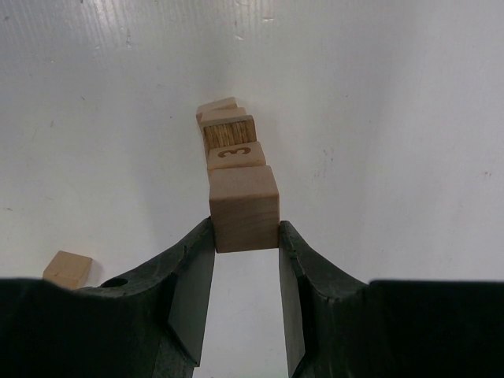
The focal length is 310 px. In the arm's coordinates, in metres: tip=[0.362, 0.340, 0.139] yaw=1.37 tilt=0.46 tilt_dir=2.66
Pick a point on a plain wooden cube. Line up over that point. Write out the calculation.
Plain wooden cube: at (245, 206)
Where the gripper would land: (247, 225)
Offset right in the image ~ -0.002 m
Offset up in the image ~ 0.014 m
Image right, in the arm's axes = (cos(yaw), sin(yaw)) = (cos(1.37), sin(1.37)) = (0.199, 0.980)
Image up, in the arm's axes = (-sin(yaw), cos(yaw)) = (-0.980, 0.199)
Move = offset right * image right + offset up * image up = -0.002 * (0.199, 0.980) + 0.014 * (-0.980, 0.199) = (-0.014, 0.001) m
Goal = tip + move = (0.362, 0.340) + (-0.014, 0.001) = (0.348, 0.341) m
Length of the move = sqrt((-0.014)**2 + 0.001**2) = 0.014 m
Lined up before the move (within 0.02 m)? 0.014 < 0.02, so yes
